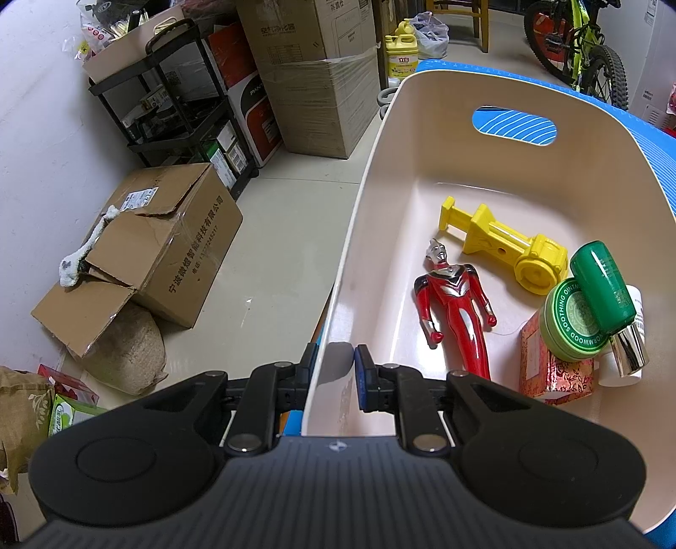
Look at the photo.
Operator: Next: the beige plastic bin located at x=423, y=127 or the green bottle located at x=602, y=287, which is closer to the camera? Answer in a sentence.
Robot: The green bottle is in front.
Operator: State how much farther from the camera the spot at x=539, y=72 is than the spot at x=340, y=30. In mm, please. Answer in a sentence.
Robot: I'd say 512 millimeters.
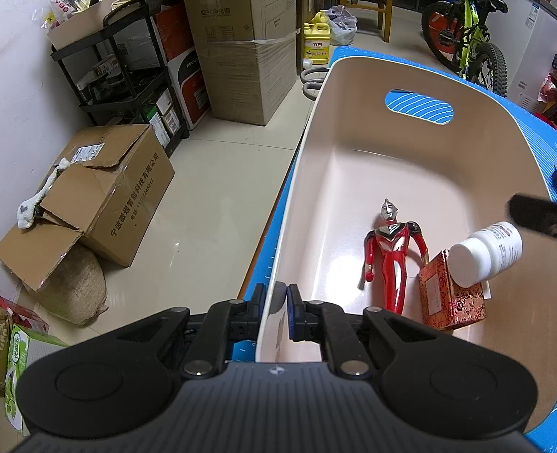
Operator: Next: the white bottle located at x=486, y=252 or the bin located at x=413, y=69, which is closer to the camera? Answer in a sentence.
Robot: The white bottle is in front.
Operator: State how much farther from the camera the spot at x=204, y=290 is than the spot at x=366, y=194. In mm, please. Answer in a sentence.
Robot: I'd say 425 millimeters.
